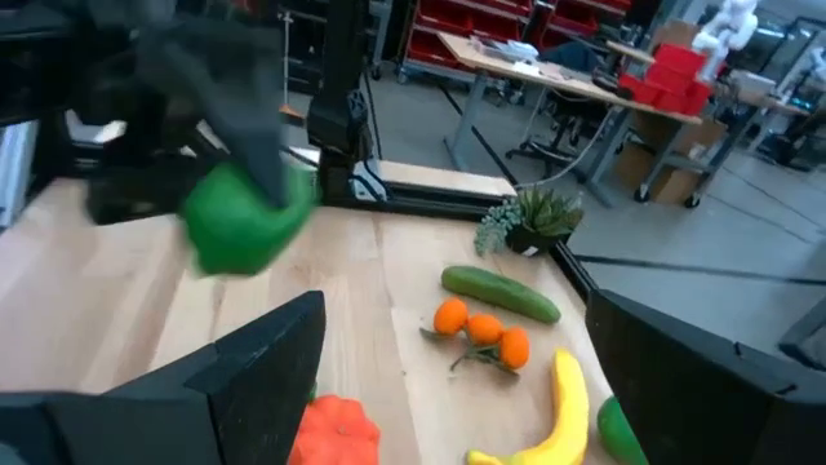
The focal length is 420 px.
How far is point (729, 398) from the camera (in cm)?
6.3
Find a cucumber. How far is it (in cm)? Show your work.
Location: (471, 282)
Opposite edges: (442, 272), (557, 311)
Size in the image = sqrt((557 - 442)^2 + (311 - 272)^2) = 121 px
True size: about 15.9 cm
Depth = focal length * true size / size in the image = 420 * 15.9 / 121 = 55.2 cm
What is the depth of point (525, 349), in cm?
44.9
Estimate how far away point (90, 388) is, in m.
0.338
